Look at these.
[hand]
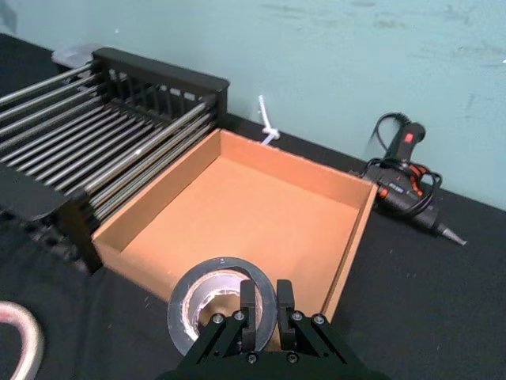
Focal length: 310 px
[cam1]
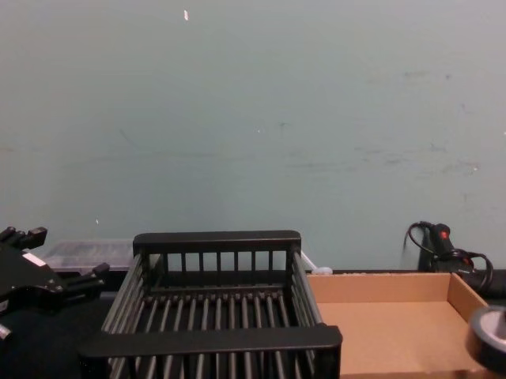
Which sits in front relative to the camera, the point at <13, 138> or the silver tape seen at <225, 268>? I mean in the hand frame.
silver tape seen at <225, 268>
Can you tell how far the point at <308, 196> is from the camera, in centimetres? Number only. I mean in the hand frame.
36.5
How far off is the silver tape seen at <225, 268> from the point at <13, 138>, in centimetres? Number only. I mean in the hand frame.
34.4
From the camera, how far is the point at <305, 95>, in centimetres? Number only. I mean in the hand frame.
42.3
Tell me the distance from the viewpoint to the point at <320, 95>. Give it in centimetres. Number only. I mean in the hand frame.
41.3
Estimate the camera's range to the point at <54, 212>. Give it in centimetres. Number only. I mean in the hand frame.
21.4
